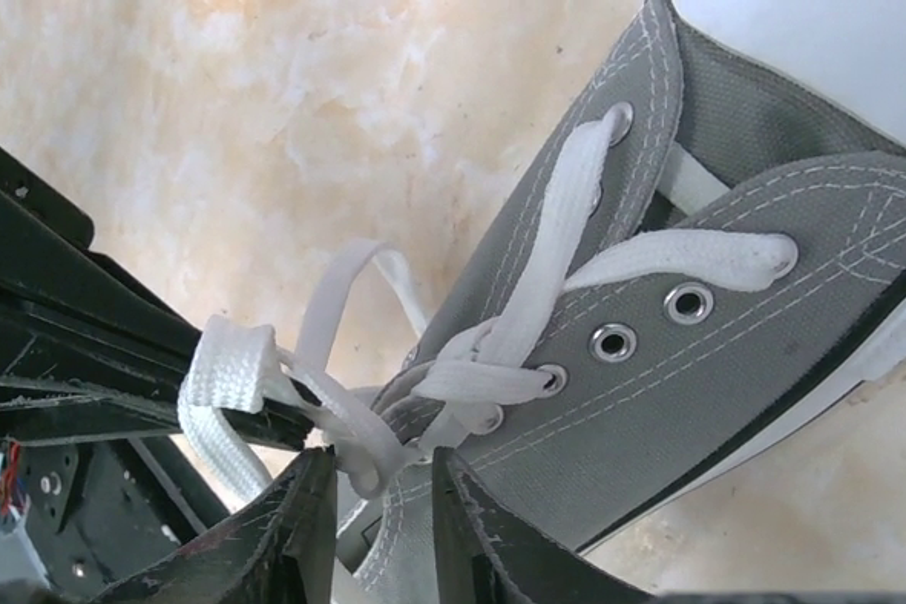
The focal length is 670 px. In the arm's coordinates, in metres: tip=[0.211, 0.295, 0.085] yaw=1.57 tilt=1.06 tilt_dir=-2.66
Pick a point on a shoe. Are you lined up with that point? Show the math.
Shoe: at (777, 195)
Spot straight below the gripper: (379, 463)
Gap right in the picture ≈ 0.075 m
Gap up in the picture ≈ 0.053 m
Picture right, in the arm's axes = (cos(yaw), sin(yaw)) = (cos(1.57), sin(1.57)) = (0.001, 1.000)
Picture up, in the arm's axes = (-sin(yaw), cos(yaw)) = (-1.000, 0.001)
Move = gap right · picture right + gap up · picture up = 0.075 · (0.001, 1.000) + 0.053 · (-1.000, 0.001) = (-0.053, 0.075) m
Target = tip + move = (0.211, 0.295) + (-0.053, 0.075) = (0.158, 0.370) m
Distance to move = √((-0.053)² + 0.075²) = 0.092 m
Lined up (within 0.02 m)? 0.092 ≥ 0.02, so no
